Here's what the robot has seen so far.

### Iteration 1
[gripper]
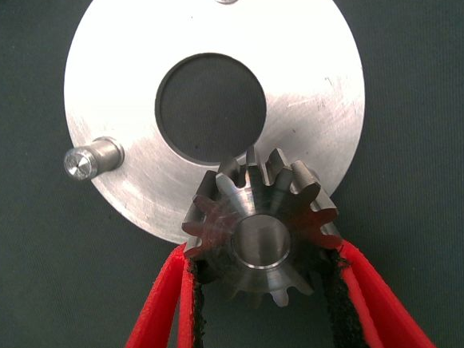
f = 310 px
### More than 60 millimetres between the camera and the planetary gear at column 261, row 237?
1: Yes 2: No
1: Yes

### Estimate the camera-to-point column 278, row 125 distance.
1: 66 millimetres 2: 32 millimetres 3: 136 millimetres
3: 136 millimetres


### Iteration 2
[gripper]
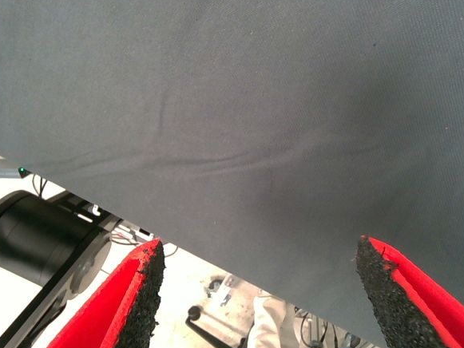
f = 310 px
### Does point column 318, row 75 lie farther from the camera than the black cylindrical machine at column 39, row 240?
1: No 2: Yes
1: No

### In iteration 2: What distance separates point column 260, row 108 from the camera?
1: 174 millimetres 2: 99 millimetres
1: 174 millimetres

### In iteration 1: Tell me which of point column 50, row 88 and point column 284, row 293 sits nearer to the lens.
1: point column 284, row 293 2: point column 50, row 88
1: point column 284, row 293

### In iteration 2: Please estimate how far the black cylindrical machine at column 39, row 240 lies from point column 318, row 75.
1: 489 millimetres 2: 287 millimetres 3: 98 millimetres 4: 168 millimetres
1: 489 millimetres

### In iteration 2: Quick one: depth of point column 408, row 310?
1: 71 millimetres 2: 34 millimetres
1: 71 millimetres

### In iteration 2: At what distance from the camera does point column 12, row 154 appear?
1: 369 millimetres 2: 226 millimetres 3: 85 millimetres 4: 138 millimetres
2: 226 millimetres

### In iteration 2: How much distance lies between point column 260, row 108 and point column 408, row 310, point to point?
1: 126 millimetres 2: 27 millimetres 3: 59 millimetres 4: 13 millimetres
1: 126 millimetres

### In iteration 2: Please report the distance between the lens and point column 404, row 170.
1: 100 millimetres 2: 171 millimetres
2: 171 millimetres

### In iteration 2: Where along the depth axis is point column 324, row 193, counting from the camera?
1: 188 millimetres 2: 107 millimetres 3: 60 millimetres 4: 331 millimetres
1: 188 millimetres

